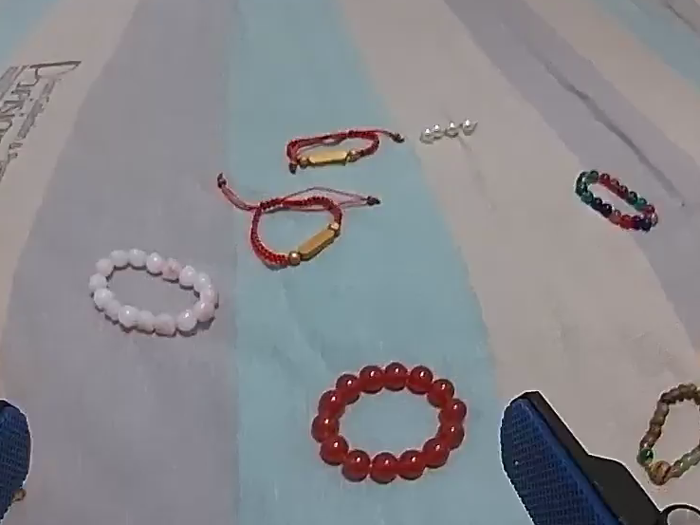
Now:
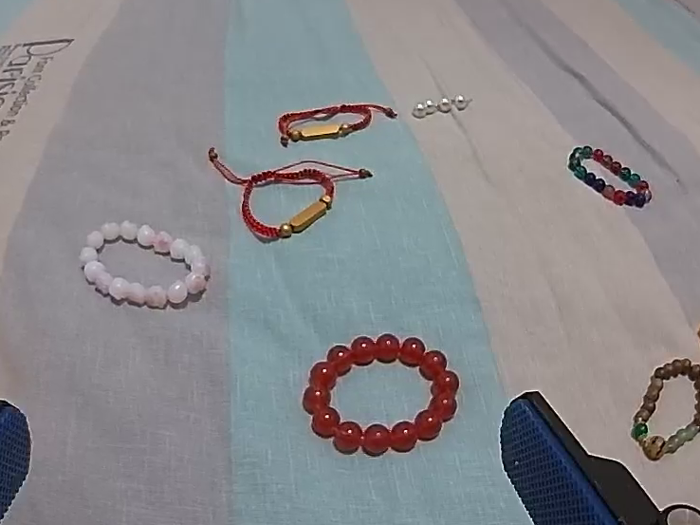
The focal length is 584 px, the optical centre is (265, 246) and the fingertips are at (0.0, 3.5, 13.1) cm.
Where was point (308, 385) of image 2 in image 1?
[317, 413]
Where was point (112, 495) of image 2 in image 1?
[120, 522]
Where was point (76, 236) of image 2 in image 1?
[85, 264]
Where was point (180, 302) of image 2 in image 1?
[189, 330]
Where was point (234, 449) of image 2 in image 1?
[242, 478]
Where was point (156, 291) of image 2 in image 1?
[165, 319]
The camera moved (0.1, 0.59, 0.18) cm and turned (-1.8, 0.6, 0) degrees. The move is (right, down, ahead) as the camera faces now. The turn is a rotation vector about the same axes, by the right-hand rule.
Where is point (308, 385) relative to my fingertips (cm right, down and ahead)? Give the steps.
In image 1: (317, 413)
Lens distortion: small
Without the rotation = (317, 413) rotated by (1.8, -0.6, 0) degrees = (310, 393)
Disparity in y = 393 − 385 = 8 px, too small to triangulate
Depth ≈ 29.1 cm
Right of the camera ≈ 2.2 cm
Down from the camera ≈ 7.1 cm
Offset = (right, down, depth) − fingertips = (2.2, 7.1, 29.1) − (0.0, 3.5, 13.1) = (2.2, 3.6, 16.0) cm
Between the fingers? no
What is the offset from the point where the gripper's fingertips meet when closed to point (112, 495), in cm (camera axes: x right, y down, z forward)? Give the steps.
In image 1: (120, 522)
Lens distortion: too large to triangulate
Depth ≈ 24.9 cm
Right of the camera ≈ -7.2 cm
Down from the camera ≈ 11.6 cm
Offset = (right, down, depth) − fingertips = (-7.2, 11.6, 24.9) − (0.0, 3.5, 13.1) = (-7.2, 8.1, 11.8) cm
Between the fingers? no
